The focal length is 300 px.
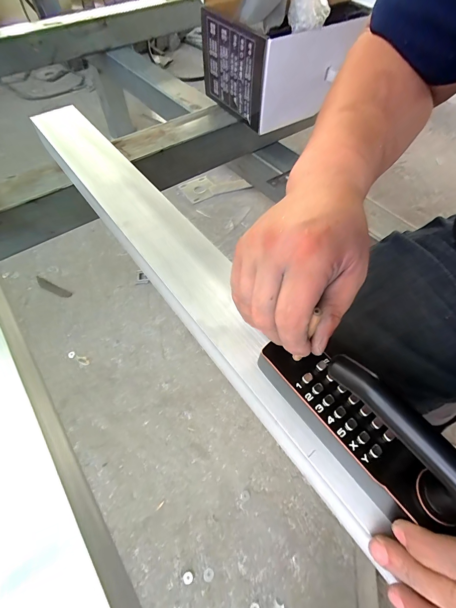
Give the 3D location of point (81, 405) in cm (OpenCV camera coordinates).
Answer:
(-34.1, 23.5, 69.0)

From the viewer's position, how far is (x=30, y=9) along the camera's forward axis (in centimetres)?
162.0

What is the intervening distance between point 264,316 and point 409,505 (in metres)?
0.14

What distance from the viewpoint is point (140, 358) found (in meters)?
0.76

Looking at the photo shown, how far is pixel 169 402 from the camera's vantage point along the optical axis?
0.70 metres

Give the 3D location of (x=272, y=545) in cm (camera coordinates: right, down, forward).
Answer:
(8.4, 45.4, 56.0)

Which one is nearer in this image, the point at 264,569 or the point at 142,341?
the point at 264,569

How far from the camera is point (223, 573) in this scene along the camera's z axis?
0.54 metres

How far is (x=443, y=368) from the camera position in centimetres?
32.3

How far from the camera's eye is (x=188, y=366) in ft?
2.46

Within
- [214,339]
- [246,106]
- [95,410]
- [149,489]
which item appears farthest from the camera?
[95,410]

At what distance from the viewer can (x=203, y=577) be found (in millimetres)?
531

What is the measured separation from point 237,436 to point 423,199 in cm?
109.6

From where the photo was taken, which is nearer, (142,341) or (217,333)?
(217,333)

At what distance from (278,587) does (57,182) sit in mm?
778

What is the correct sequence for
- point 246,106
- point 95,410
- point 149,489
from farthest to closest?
point 95,410, point 149,489, point 246,106

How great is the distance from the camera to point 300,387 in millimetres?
216

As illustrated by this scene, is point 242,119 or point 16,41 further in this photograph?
point 16,41

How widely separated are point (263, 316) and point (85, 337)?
0.72m

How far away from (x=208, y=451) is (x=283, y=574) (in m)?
0.25

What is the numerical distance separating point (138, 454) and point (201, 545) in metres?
0.21

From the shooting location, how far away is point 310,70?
510 mm

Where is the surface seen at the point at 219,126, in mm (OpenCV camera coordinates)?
(-17, -339, 569)
